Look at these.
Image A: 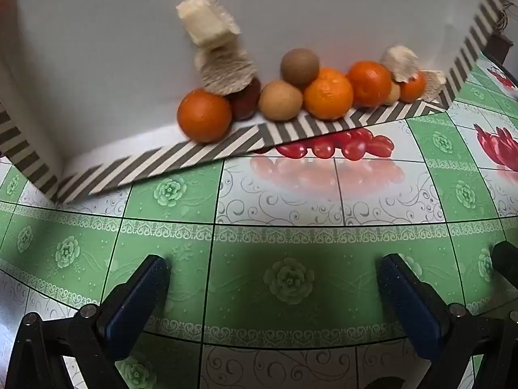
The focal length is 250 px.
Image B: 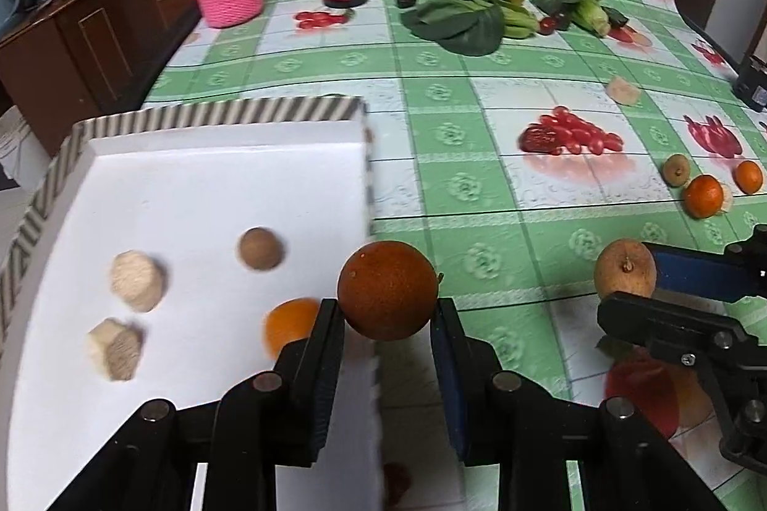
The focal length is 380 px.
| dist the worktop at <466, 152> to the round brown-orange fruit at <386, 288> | 16.4 cm |
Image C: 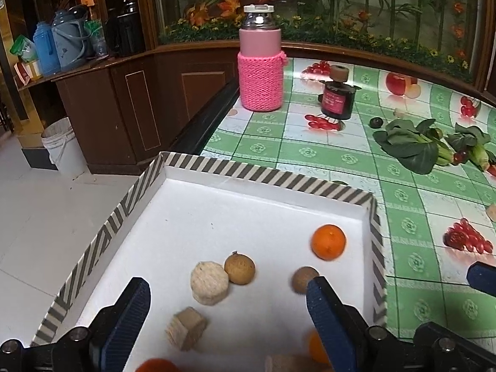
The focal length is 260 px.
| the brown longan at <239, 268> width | 2.5 cm |
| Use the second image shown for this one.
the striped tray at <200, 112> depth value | 22.5 cm |
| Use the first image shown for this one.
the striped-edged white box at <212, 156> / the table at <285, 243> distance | 6.7 cm |
